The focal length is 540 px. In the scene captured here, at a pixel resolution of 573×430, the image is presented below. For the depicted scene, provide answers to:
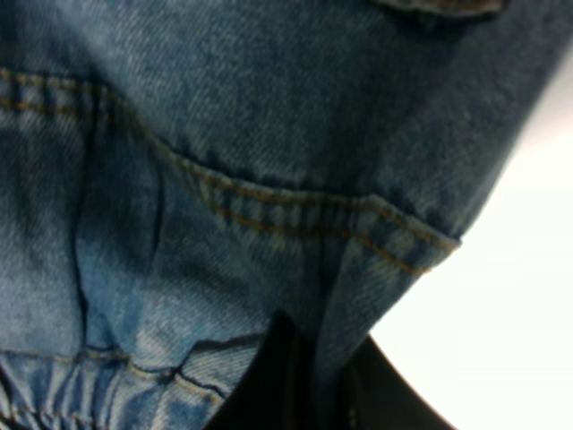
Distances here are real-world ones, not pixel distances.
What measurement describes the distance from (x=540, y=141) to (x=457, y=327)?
6.4 centimetres

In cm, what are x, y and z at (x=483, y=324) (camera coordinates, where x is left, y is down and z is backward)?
(-6.5, 3.7, -18.0)

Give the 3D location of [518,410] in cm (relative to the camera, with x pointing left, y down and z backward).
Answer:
(-8.2, 7.0, -19.4)

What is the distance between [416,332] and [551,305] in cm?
4.5

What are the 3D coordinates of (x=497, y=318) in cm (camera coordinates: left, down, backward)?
(-6.9, 3.5, -18.0)

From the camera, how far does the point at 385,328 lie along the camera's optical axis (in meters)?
0.179

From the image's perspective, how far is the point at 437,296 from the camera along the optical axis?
0.176m

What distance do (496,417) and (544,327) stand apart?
0.038 metres

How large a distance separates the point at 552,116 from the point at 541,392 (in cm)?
9.8

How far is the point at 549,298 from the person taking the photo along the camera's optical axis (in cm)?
17.8

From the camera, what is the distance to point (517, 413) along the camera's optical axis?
7.67 inches

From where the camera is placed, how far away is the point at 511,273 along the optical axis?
0.571 ft

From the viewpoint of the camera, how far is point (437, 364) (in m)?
0.185

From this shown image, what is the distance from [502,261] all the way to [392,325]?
40 millimetres

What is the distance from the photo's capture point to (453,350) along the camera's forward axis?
0.184 metres

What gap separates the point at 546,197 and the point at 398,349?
0.219 feet

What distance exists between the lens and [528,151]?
0.159m

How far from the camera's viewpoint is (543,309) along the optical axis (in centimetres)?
18.0
